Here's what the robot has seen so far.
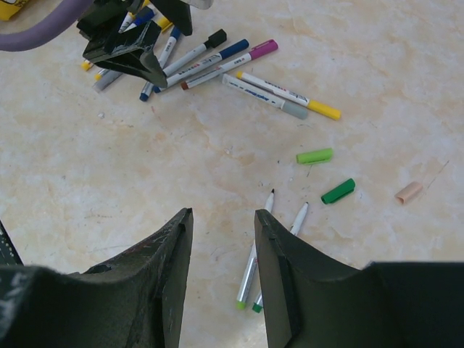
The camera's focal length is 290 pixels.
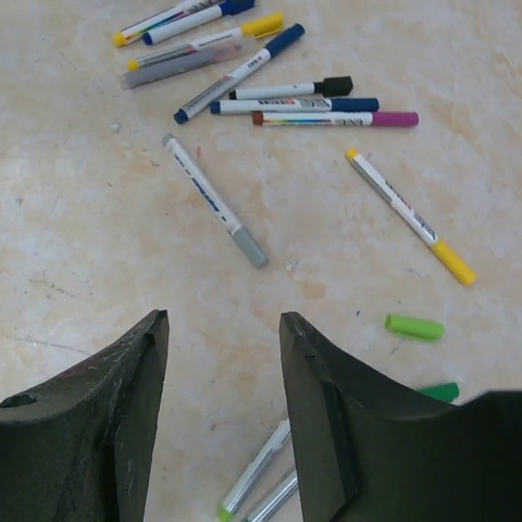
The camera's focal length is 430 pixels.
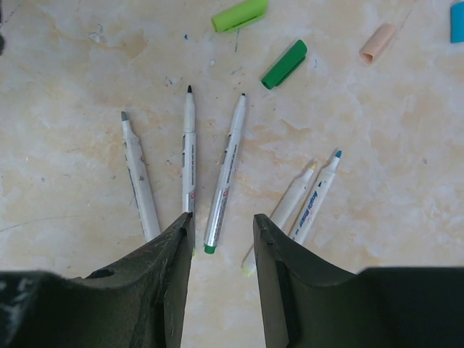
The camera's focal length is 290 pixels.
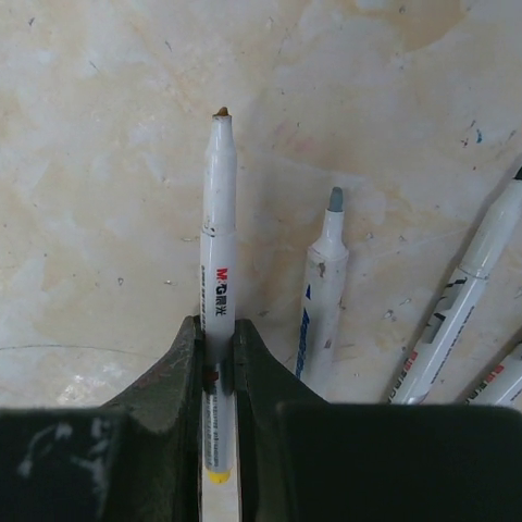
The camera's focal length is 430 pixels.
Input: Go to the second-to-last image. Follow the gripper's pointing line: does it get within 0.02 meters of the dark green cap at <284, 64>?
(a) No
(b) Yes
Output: (a) No
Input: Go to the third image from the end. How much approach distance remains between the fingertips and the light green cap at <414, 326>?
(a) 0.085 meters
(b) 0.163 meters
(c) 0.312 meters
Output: (a) 0.085 meters
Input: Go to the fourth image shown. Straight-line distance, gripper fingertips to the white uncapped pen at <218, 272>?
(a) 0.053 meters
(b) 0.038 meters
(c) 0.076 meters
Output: (b) 0.038 meters
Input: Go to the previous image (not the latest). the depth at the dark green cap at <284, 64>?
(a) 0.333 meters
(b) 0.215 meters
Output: (b) 0.215 meters
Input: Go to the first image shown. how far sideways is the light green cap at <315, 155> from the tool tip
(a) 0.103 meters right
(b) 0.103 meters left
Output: (a) 0.103 meters right
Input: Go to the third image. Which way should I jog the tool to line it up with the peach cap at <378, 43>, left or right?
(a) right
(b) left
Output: (a) right
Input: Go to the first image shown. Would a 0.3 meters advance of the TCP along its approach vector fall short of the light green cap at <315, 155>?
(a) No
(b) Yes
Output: (a) No
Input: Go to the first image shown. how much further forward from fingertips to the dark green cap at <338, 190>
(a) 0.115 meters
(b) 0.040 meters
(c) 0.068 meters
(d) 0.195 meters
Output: (a) 0.115 meters
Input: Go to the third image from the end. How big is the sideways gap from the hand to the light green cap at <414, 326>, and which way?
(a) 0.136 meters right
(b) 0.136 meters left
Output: (a) 0.136 meters right
